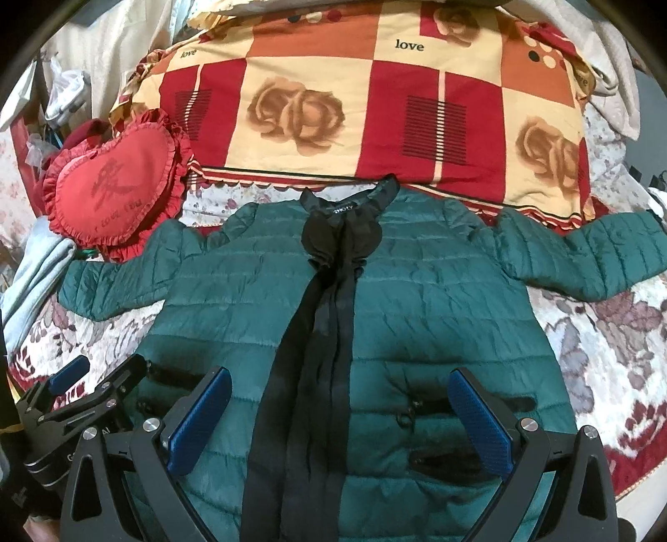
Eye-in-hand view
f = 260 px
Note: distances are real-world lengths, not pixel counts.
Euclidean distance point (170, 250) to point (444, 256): 41 cm
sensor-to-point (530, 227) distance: 29 cm
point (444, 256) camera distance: 30 cm
